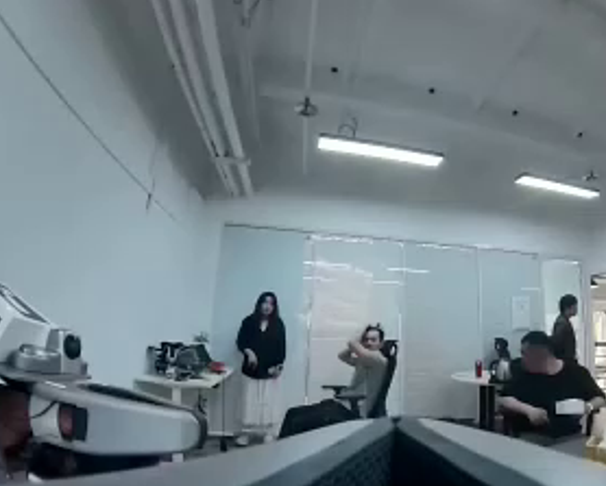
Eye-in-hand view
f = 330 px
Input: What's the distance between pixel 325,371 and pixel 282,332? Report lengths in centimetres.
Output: Somewhere around 66.3 cm.
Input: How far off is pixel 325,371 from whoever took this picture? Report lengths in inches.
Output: 139.6 in or so.
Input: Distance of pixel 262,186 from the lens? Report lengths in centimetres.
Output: Looks like 403.4 cm.
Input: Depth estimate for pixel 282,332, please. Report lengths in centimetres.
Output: About 352.6 cm.
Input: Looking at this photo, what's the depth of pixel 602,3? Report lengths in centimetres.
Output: Pixel 602,3 sits about 157.7 cm away.
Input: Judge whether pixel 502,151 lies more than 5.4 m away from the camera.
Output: no
